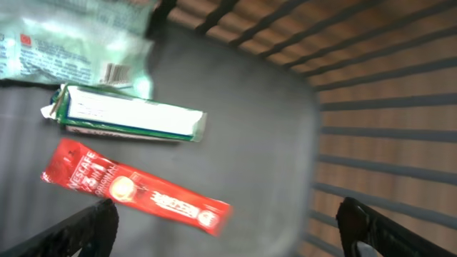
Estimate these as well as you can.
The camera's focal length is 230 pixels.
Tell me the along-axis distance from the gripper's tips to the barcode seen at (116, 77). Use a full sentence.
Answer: Looking down the gripper's axis, the fingertips are behind the barcode seen at (116, 77) by 9.1 cm.
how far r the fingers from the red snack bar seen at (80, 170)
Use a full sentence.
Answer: The separation between the fingertips and the red snack bar measures 13.9 cm.
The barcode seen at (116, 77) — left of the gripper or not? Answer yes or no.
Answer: Yes.
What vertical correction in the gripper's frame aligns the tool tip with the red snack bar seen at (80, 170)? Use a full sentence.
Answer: For the arm to point straight at the red snack bar seen at (80, 170), its up/down shift in the tool frame is 3.4 cm down.
